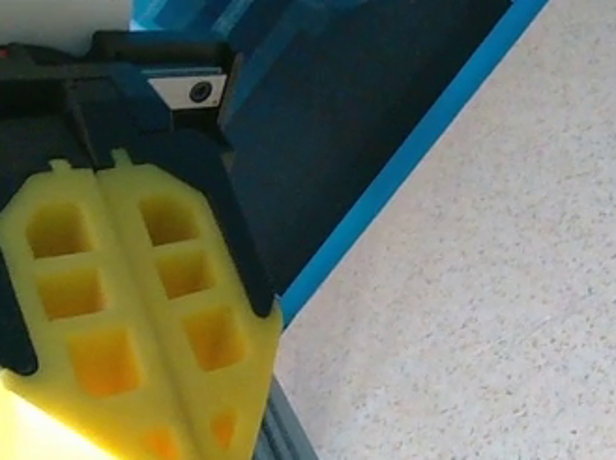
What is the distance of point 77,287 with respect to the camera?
11.5 cm

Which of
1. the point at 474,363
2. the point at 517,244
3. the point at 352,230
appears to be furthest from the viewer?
the point at 352,230

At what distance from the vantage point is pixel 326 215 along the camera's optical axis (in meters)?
0.87

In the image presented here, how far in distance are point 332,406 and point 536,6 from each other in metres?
0.48

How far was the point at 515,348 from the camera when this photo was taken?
1.668 feet

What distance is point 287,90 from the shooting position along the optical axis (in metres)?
0.81

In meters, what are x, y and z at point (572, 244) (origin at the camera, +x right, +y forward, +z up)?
(0.184, 0.527, -0.010)

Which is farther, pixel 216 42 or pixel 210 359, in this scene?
pixel 216 42

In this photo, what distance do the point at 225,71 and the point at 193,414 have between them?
88 mm

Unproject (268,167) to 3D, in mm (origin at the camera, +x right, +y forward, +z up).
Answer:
(-46, 833, 71)

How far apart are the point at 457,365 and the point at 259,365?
443 millimetres

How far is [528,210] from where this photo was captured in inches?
23.08

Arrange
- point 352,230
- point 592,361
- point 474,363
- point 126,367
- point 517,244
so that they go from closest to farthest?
point 126,367, point 592,361, point 474,363, point 517,244, point 352,230

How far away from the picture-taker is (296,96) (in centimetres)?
81.9

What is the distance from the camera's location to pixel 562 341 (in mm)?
480

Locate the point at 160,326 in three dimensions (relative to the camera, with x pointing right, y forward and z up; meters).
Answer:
(-0.024, 0.117, -0.016)

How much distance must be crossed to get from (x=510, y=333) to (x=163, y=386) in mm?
443

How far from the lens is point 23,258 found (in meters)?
0.11

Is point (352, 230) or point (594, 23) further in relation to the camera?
point (352, 230)

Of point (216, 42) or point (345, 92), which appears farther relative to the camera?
point (345, 92)

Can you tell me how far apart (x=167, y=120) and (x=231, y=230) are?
0.083ft

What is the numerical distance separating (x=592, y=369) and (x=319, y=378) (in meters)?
0.29

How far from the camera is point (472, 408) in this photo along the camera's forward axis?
0.51m
